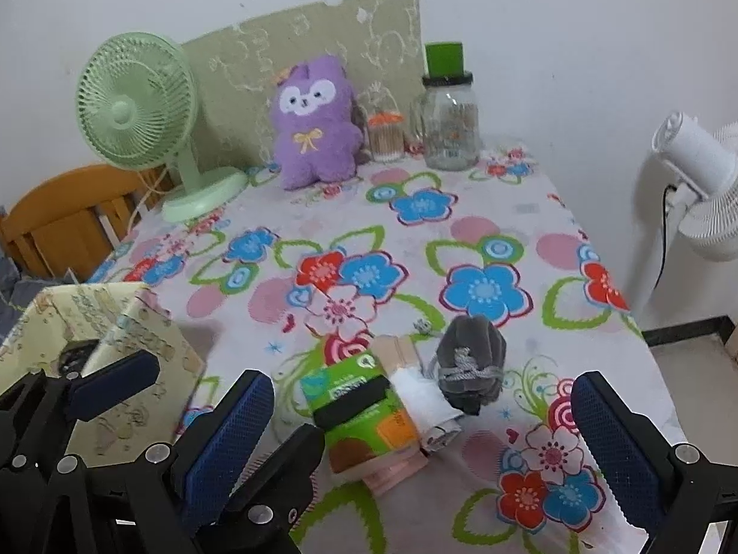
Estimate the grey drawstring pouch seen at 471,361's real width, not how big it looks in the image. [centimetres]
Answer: approximately 4.6 centimetres
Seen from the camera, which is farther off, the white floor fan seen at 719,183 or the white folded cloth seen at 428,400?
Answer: the white floor fan
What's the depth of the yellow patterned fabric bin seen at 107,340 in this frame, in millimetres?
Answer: approximately 174 millimetres
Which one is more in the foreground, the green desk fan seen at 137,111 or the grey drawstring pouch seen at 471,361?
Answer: the grey drawstring pouch
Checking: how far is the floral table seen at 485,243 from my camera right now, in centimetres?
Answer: approximately 38.1 centimetres
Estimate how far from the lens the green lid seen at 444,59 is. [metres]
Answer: approximately 0.440 metres
